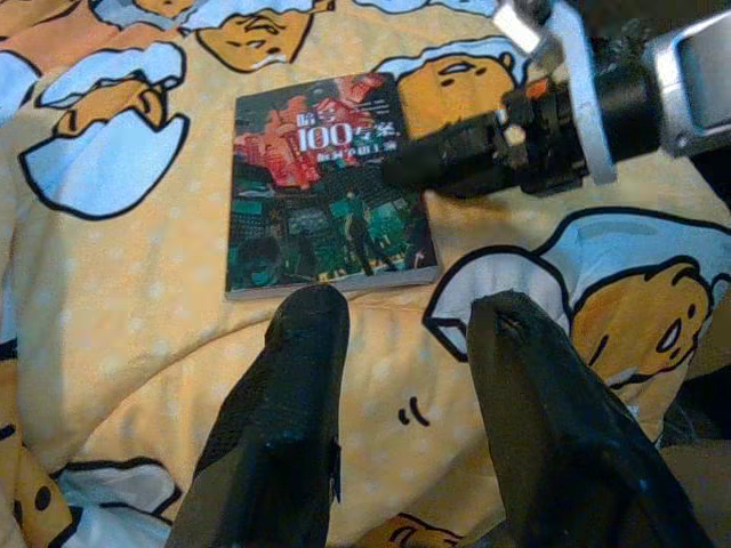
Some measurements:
Looking through the camera, the surface at (626, 143) is about 8.9 inches away.
Of the surface at (696, 57) and the surface at (311, 300), the one nearer the lens is the surface at (311, 300).
The camera is separated from the surface at (563, 186) by 10.1 inches.
